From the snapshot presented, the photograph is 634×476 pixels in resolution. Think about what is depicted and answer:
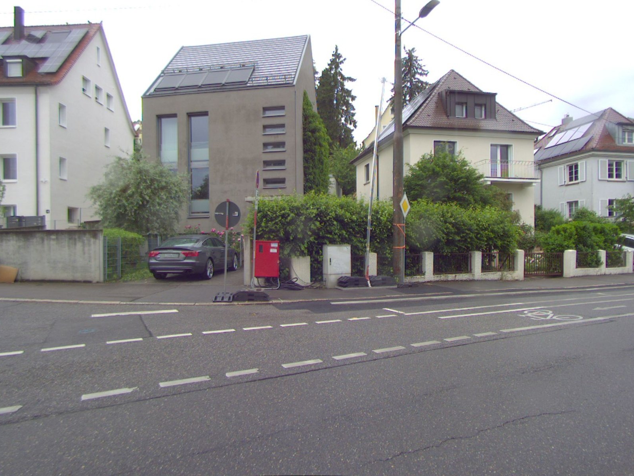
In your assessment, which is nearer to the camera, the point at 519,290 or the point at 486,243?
the point at 519,290

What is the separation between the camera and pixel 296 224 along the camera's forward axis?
1134 centimetres

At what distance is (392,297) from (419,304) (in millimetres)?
822

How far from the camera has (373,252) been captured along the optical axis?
12.5m

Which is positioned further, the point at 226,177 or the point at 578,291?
the point at 226,177

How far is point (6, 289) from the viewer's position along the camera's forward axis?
903 centimetres

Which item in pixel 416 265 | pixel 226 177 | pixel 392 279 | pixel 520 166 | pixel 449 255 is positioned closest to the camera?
pixel 392 279

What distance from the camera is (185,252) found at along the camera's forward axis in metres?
11.6

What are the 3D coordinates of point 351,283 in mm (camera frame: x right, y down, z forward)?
(987, 1249, 11254)

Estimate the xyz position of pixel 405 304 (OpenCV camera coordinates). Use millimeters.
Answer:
(2038, 1464, 9069)

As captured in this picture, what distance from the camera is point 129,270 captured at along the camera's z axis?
12.8m

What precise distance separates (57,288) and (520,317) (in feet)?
34.7

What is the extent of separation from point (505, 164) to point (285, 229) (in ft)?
64.5

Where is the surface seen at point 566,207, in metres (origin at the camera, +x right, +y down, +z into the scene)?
(21.43, -2.50, 34.28)

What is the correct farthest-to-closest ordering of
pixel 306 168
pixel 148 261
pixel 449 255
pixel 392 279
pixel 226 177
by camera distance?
pixel 306 168
pixel 226 177
pixel 449 255
pixel 392 279
pixel 148 261

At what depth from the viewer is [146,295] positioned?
8871mm

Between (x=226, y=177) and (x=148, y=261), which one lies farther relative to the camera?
(x=226, y=177)

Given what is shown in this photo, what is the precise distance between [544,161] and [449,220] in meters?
27.4

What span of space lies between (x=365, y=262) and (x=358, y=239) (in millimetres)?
777

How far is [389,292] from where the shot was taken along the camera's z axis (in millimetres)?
10467

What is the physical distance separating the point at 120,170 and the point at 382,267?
1003cm

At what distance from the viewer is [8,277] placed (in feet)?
37.1

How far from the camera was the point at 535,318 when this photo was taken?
7.65 metres
